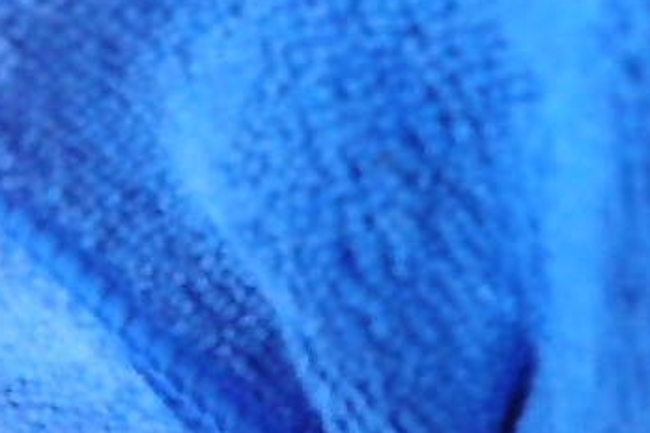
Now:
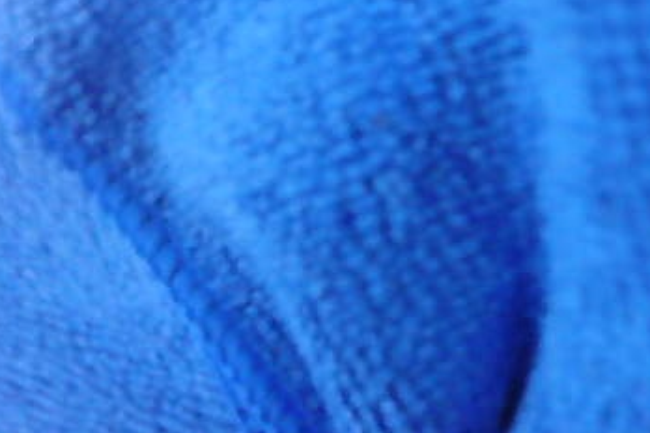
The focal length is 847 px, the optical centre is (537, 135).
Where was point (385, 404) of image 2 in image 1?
moved
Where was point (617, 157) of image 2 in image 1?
moved
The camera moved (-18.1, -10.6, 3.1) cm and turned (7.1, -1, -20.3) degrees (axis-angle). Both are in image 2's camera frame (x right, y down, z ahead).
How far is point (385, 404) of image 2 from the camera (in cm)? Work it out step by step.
In image 1: it moved, so can't triangulate
Depth by eye ≈ 8.0 cm
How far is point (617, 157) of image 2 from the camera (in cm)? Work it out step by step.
In image 1: it moved, so can't triangulate
Depth by eye ≈ 6.5 cm
